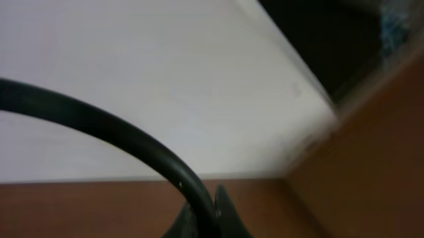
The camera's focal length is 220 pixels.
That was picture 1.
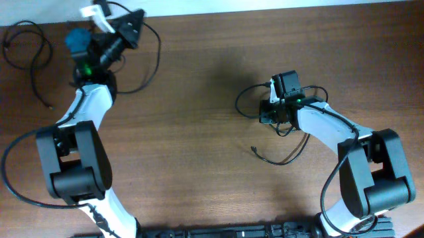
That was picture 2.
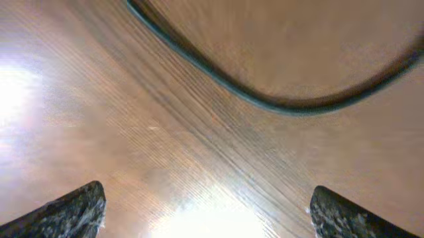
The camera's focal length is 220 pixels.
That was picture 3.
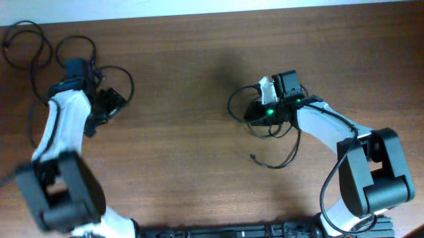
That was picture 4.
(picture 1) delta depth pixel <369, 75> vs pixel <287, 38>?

17.0 inches

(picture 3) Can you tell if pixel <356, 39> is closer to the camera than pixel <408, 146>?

Yes

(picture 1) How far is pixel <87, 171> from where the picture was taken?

13.7 inches

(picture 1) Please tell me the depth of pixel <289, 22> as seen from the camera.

16.9 inches

